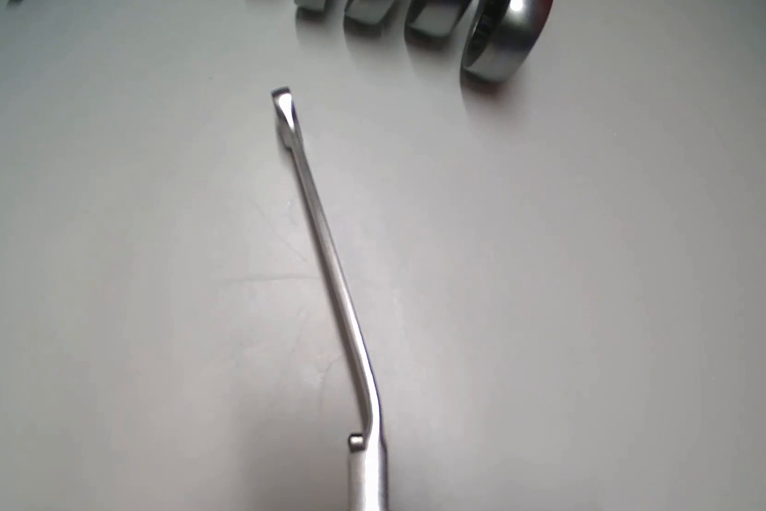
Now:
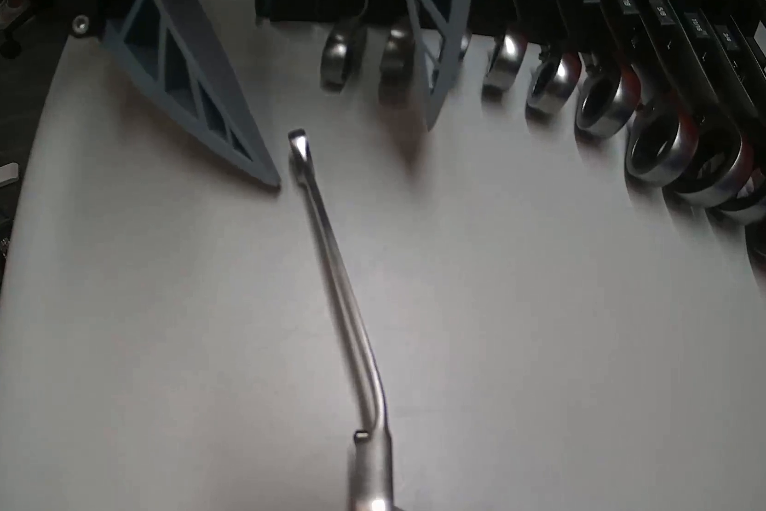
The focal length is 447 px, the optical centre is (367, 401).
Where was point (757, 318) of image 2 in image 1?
[643, 172]
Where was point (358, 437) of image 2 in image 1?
moved
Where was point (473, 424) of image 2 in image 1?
[301, 287]
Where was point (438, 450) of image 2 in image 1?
[263, 315]
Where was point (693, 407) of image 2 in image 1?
[554, 264]
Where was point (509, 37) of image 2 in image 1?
out of view
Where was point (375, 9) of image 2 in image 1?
out of view
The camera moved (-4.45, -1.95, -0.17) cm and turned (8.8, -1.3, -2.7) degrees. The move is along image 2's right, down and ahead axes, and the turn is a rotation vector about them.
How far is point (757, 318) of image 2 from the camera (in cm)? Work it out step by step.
Same point in image 1: (643, 172)
Lens distortion: too large to triangulate
Depth ~ 14.2 cm
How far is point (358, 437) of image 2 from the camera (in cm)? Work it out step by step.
Same point in image 1: it moved, so can't triangulate
Depth ~ 12.1 cm
